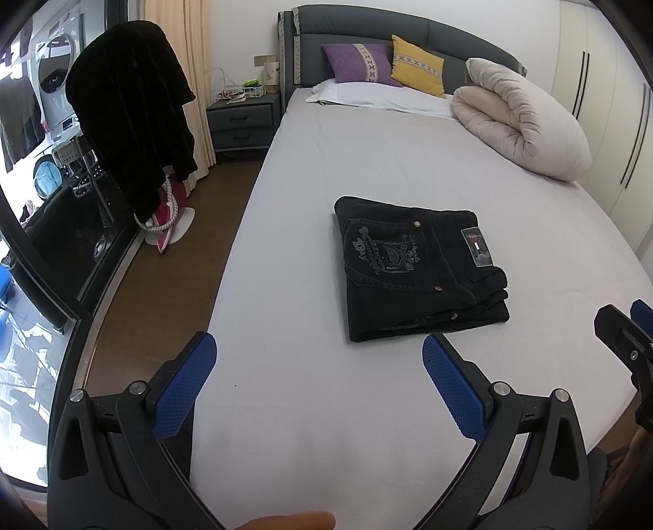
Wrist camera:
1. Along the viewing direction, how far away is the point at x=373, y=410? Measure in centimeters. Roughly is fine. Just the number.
23
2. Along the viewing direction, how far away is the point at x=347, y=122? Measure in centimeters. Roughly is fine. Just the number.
82
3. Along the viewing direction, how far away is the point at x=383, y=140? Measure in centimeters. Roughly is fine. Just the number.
72
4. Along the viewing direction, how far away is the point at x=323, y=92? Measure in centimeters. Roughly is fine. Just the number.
98
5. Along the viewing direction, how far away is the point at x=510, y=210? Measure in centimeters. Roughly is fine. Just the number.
51
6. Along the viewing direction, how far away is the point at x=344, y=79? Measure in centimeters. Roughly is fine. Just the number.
104
